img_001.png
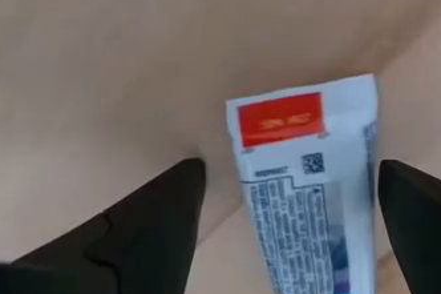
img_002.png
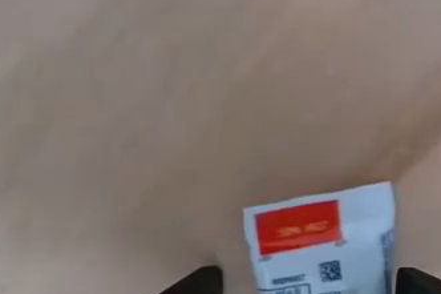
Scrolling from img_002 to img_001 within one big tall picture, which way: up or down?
down

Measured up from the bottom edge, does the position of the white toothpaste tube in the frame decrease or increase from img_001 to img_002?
decrease

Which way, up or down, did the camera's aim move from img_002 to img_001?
down

